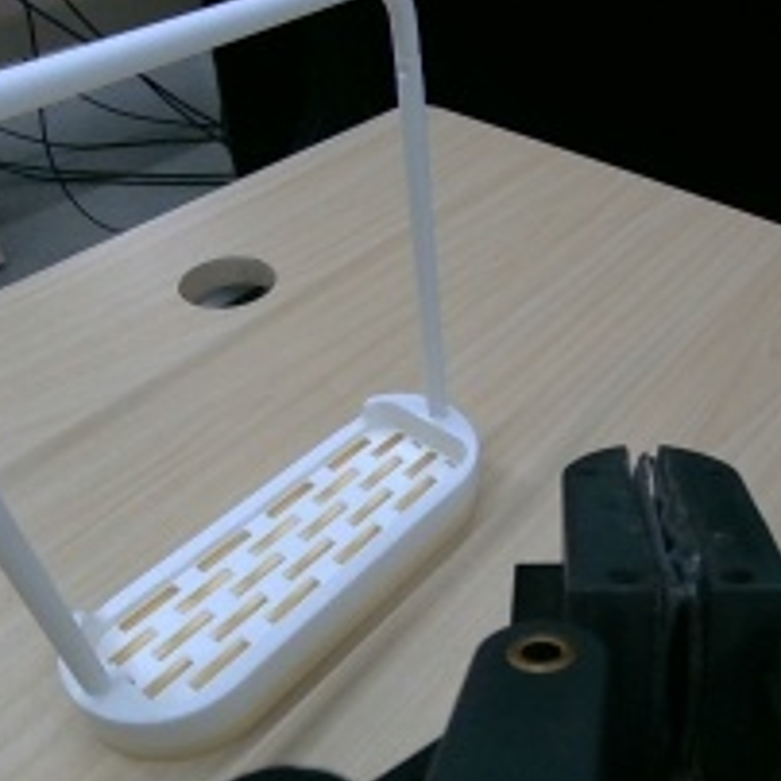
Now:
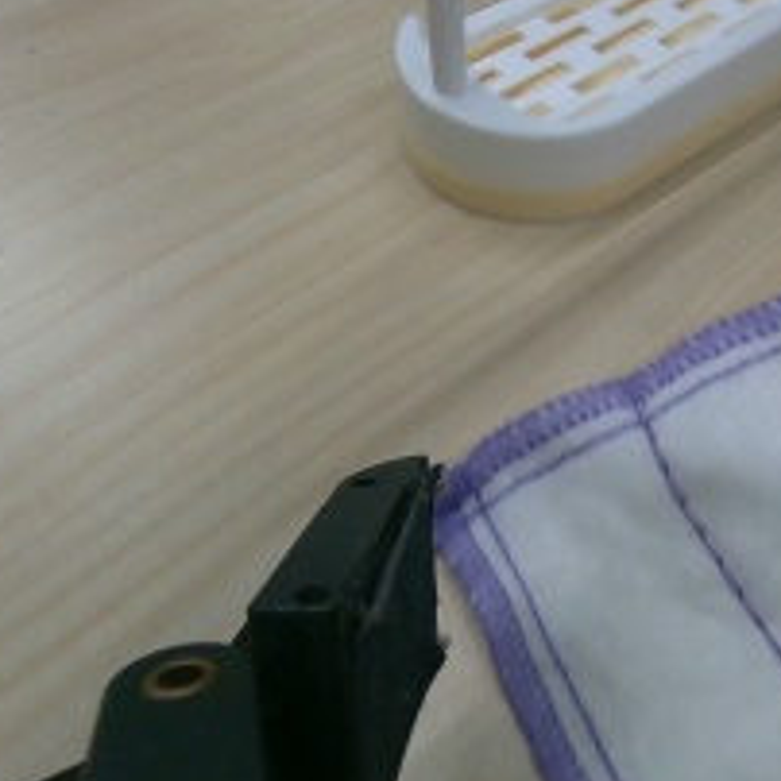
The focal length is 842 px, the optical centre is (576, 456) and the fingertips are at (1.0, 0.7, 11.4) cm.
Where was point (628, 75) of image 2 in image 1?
[259, 615]
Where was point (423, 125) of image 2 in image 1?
[83, 711]
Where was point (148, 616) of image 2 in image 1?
out of view
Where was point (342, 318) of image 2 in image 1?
out of view
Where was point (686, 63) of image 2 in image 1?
[308, 601]
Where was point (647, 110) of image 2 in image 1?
[273, 656]
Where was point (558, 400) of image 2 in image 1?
out of view
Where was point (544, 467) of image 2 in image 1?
out of view
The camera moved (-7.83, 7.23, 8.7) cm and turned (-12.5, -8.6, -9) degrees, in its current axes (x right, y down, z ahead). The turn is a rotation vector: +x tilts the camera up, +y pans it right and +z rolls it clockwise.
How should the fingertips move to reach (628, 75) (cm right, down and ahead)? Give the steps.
Same point in image 1: (259, 615)
Lens distortion: small
With the camera's turn undone = (259, 615) rotated by (12.5, 8.6, 9) degrees = (394, 388)
Parallax in y = 388 - 75 = 313 px
Pixels from centre = 388 - 456 = -68 px
Depth = (focal length · move down - pixels from centre · move ahead) / parallax = (842 · 7.23 - (-68) · 8.7) / 313 = (6087.66 - (-591.6)) / 313 = 6679.26 / 313 = 21.3 cm
Right of the camera = (x - centre x) · depth / focal length = (628 - 576) · 21.3 / 842 = 1.3 cm
Down from the camera = (y - centre y) · depth / focal length = (75 - 456) · 21.3 / 842 = -9.6 cm
From the fingertips = (right, down, depth) - fingertips = (1.3, -9.6, 21.3) - (1.0, 0.7, 11.4) = (0.3, -10.3, 9.9) cm
Between the fingers? no
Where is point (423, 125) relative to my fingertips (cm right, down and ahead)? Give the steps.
Same point in image 1: (83, 711)
Lens distortion: small
With the camera's turn undone = (83, 711) rotated by (12.5, 8.6, 9) degrees = (236, 448)
Parallax in y = 448 - 125 = 323 px
Pixels from centre = 448 - 456 = -8 px
Depth = (focal length · move down - pixels from centre · move ahead) / parallax = (842 · 7.23 - (-8) · 8.7) / 323 = (6087.66 - (-69.6)) / 323 = 6157.26 / 323 = 19.1 cm
Right of the camera = (x - centre x) · depth / focal length = (423 - 576) · 19.1 / 842 = -3.5 cm
Down from the camera = (y - centre y) · depth / focal length = (125 - 456) · 19.1 / 842 = -7.5 cm
From the fingertips = (right, down, depth) - fingertips = (-3.5, -7.5, 19.1) - (1.0, 0.7, 11.4) = (-4.5, -8.2, 7.7) cm
Between the fingers? no
